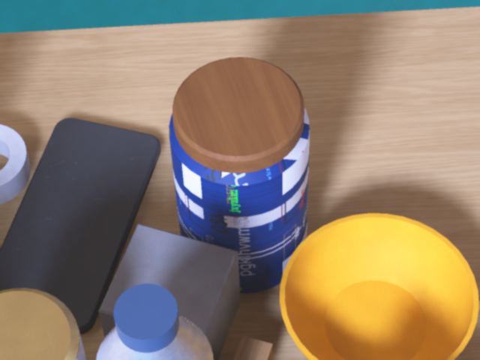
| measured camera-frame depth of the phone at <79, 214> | 33.9 inches |
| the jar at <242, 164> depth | 28.4 inches |
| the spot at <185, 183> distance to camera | 29.7 inches |
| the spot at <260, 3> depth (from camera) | 84.8 inches |
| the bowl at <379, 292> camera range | 32.6 inches |
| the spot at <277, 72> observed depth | 29.5 inches |
